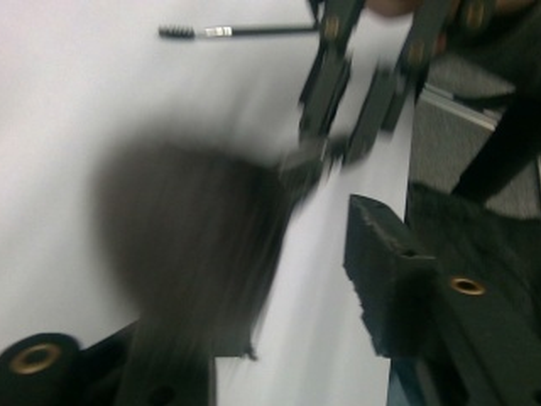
How much farther than pixel (442, 286) is pixel (137, 242) from the camera?
A) 1 in B) 5 in C) 2 in D) 3 in
=> B
does pixel (524, 293) sit further than 5 in away from the lens
A) Yes B) No
=> A
Using depth, how far is pixel (430, 317) from pixel (372, 136)?
A) 4 in B) 3 in C) 6 in
=> B
Between pixel (372, 136) and pixel (499, 378), which is at greater depth?
A) pixel (372, 136) B) pixel (499, 378)
=> A
Please determine how far apart pixel (459, 70) and pixel (137, 242) are.
A) 106 in B) 66 in
=> B
